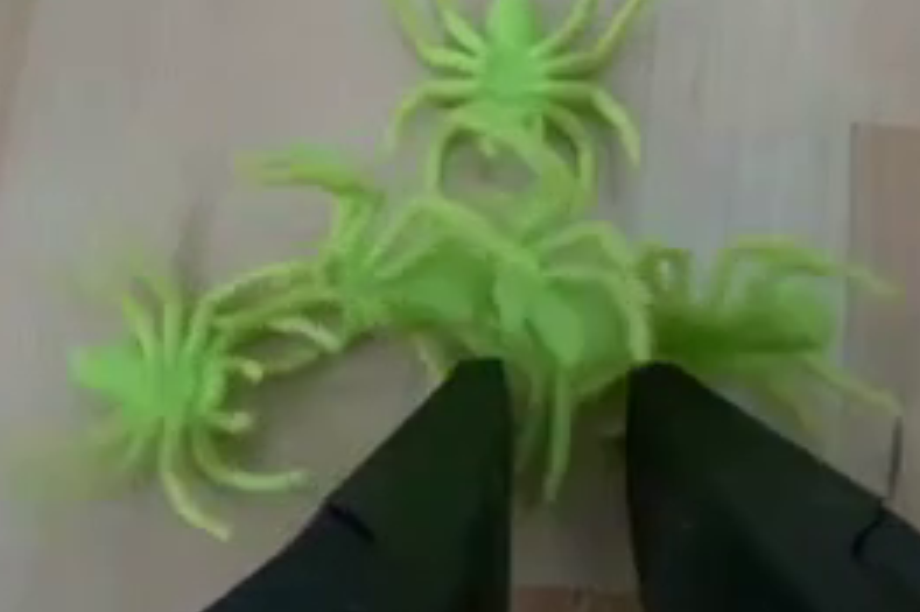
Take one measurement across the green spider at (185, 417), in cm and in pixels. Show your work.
Physical span: about 2.4 cm
Opposite edges: (174, 282), (195, 523)
Apparent span = sqrt((195 - 174)^2 + (523 - 282)^2) = 242 px
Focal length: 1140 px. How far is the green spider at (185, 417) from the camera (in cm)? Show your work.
Distance from the camera = focal length * physical span / apparent span = 1140 * 2.4 / 242 = 11.3 cm
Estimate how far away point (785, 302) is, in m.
0.111
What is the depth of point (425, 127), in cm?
11.7
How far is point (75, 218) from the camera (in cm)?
11.6
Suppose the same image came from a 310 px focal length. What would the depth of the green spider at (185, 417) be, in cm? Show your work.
Distance from the camera = focal length * physical span / apparent span = 310 * 2.4 / 242 = 3.1 cm
